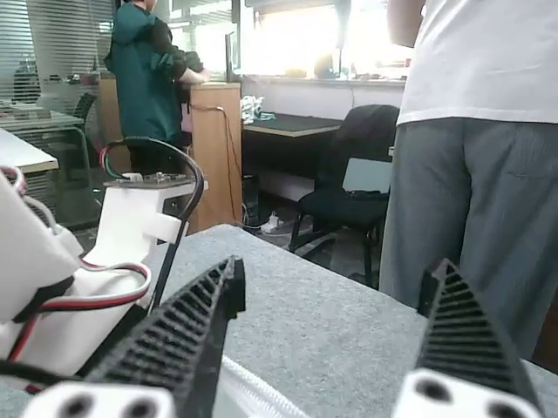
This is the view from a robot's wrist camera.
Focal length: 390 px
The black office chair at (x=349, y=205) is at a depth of 1.6m.
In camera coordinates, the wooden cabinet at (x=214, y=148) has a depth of 1.9m.
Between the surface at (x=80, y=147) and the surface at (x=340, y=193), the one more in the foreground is the surface at (x=340, y=193).
